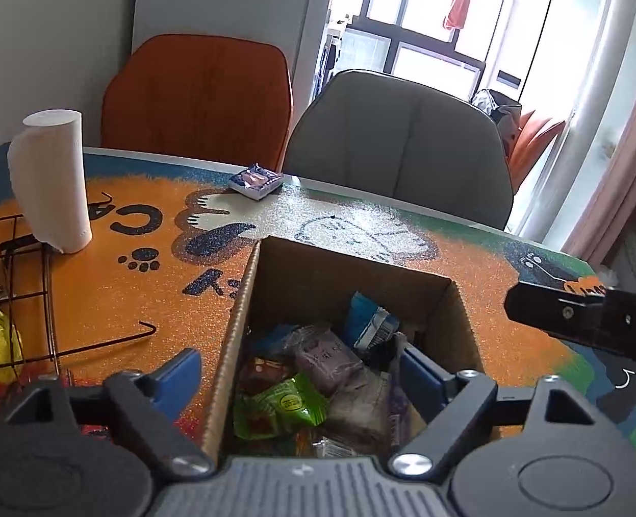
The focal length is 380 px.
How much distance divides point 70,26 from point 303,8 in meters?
0.563

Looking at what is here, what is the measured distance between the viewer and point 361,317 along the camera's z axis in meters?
0.287

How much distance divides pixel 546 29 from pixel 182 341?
273.8 cm

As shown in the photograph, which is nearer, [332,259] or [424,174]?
[332,259]

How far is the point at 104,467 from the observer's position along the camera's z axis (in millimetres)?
51

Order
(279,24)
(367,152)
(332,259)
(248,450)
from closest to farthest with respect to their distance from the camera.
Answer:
(248,450), (332,259), (367,152), (279,24)

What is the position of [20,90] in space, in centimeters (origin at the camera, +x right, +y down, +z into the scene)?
(-59.9, -34.7, 53.8)

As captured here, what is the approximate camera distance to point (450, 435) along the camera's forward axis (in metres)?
0.070

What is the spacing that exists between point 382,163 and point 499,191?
0.819 ft

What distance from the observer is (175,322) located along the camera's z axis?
1.023 feet

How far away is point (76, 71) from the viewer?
697mm

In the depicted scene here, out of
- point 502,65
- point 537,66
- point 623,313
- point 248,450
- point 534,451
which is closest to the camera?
point 534,451

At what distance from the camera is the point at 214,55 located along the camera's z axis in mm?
796

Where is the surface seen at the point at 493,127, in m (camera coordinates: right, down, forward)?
(0.372, -0.276, 0.709)

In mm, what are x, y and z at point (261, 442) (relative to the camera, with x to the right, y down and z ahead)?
(-33, 110, 207)

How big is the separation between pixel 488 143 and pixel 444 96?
0.134 m

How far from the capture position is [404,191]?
0.773 m

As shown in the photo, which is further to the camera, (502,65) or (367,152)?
(502,65)

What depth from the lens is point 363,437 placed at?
224mm

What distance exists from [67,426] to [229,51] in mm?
923

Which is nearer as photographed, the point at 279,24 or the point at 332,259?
the point at 332,259

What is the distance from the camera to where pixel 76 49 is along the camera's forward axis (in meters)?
0.659

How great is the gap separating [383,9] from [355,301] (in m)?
3.129
